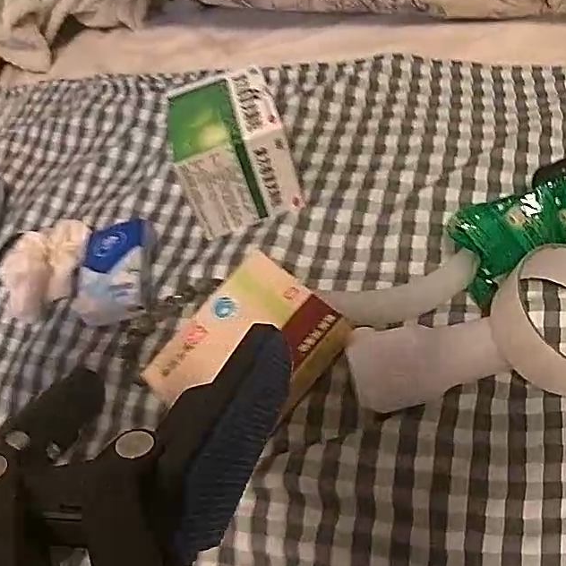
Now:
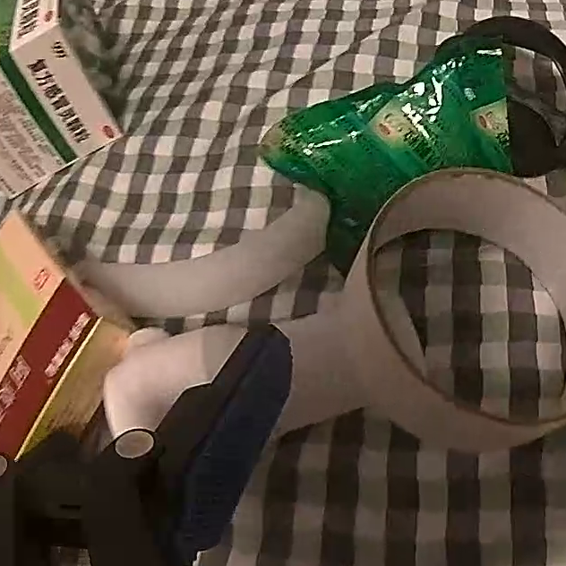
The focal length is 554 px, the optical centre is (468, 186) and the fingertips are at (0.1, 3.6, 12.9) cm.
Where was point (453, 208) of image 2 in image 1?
[548, 267]
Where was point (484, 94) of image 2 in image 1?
[565, 201]
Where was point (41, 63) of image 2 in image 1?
[264, 150]
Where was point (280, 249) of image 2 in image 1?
[444, 285]
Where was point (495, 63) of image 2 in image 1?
out of view
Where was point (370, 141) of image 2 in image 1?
[504, 226]
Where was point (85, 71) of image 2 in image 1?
[290, 159]
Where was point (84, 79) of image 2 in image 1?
[290, 164]
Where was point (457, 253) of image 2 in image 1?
[545, 293]
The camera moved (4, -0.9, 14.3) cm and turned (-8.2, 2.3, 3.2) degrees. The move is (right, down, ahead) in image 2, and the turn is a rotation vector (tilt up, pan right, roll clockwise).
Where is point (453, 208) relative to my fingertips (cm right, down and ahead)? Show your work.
Same point in image 1: (548, 267)
Lens distortion: small
With the camera's turn undone = (548, 267) rotated by (8.2, -2.3, -3.2) degrees = (527, 183)
Parallax in x = 527 - 453 = 74 px
Pixels from centre = 527 - 468 = 59 px
Depth = (focal length * move right - pixels from centre * move ahead) / parallax = (554 * 4 - 59 * 14.3) / 74 = (2216 - 843.7) / 74 = 1372.3 / 74 = 18.5 cm
Right of the camera = (x - centre x) * depth / focal length = (453 - 468) * 18.5 / 554 = -0.5 cm
Down from the camera = (y - centre y) * depth / focal length = (208 - 186) * 18.5 / 554 = 0.7 cm
Offset = (right, down, depth) - fingertips = (-0.5, 0.7, 18.5) - (0.1, 3.6, 12.9) = (-0.6, -2.9, 5.6) cm
If I closed now, would that point be between the fingertips? no
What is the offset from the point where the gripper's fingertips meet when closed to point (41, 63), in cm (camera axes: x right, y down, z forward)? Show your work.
Same point in image 1: (264, 150)
Lens distortion: too large to triangulate
Estimated depth: about 18.5 cm
Right of the camera: about -18.7 cm
Down from the camera: about -5.4 cm
Offset = (right, down, depth) - fingertips = (-18.7, -5.4, 18.5) - (0.1, 3.6, 12.9) = (-18.8, -9.0, 5.6) cm
If I closed now, would that point be between the fingertips? no
